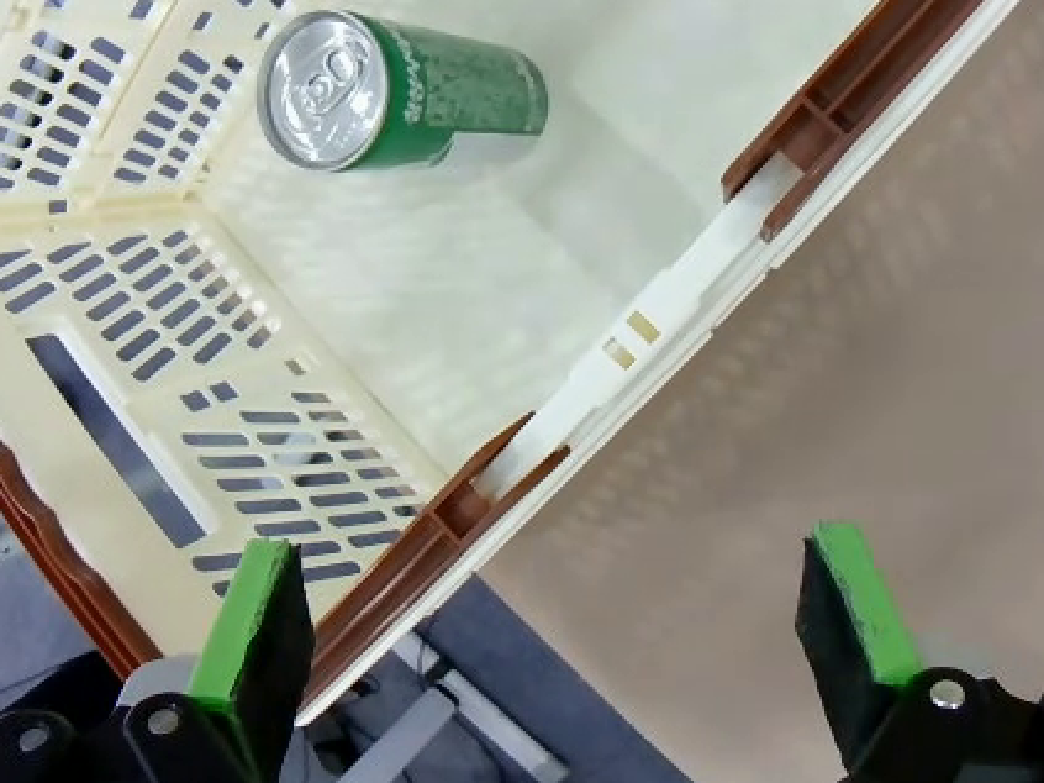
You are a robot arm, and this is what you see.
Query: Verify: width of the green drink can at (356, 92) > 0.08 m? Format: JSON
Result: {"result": false}
